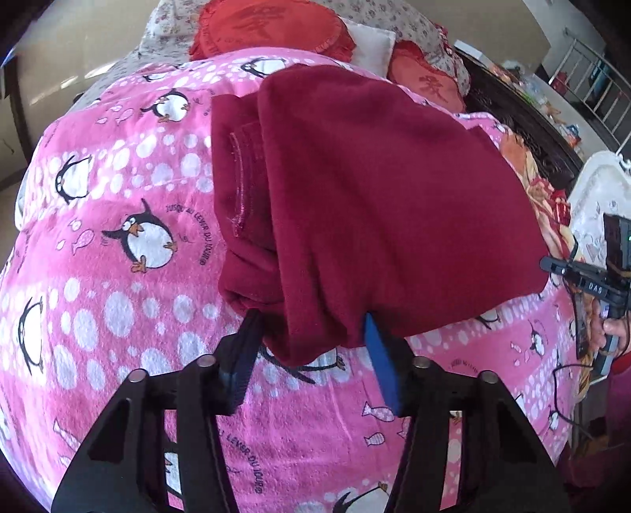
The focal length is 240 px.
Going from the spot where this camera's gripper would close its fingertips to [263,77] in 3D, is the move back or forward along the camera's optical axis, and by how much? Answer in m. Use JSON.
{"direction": "forward", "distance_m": 0.066}

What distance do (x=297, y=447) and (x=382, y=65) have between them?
2.959 ft

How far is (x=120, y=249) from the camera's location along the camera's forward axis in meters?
0.113

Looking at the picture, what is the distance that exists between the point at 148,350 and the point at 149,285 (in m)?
0.036

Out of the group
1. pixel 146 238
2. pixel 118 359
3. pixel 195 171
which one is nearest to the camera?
pixel 118 359

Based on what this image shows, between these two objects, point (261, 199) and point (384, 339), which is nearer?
point (384, 339)

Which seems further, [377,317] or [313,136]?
[313,136]

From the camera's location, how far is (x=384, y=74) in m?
0.610

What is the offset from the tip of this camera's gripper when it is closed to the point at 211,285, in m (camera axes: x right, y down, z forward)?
(-0.058, -0.019, 0.002)

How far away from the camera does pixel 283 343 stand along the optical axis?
122 millimetres

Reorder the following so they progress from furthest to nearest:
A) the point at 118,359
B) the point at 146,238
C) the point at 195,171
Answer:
1. the point at 195,171
2. the point at 146,238
3. the point at 118,359

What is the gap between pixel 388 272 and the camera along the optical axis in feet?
0.410

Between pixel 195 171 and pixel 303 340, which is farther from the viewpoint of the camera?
pixel 195 171

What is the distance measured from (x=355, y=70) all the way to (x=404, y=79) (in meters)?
0.582

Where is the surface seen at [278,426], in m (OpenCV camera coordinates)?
(-0.019, 0.093, 0.110)

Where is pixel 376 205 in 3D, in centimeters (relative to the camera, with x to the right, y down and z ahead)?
(3.8, -3.1, 13.9)

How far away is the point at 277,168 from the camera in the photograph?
118mm

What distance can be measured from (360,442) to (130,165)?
25.5 centimetres

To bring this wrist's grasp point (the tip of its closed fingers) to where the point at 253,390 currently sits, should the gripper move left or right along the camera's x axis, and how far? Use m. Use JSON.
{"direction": "left", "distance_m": 0.032}

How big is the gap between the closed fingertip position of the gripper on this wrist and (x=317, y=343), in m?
0.018

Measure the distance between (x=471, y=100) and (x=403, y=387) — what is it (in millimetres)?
1512

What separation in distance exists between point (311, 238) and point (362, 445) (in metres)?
0.130

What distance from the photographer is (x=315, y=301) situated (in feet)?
0.361

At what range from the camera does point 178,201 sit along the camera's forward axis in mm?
147

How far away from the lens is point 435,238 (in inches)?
5.50

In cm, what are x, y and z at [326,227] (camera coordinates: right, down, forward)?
(0.7, -1.5, 11.9)

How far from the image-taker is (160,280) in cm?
11.8
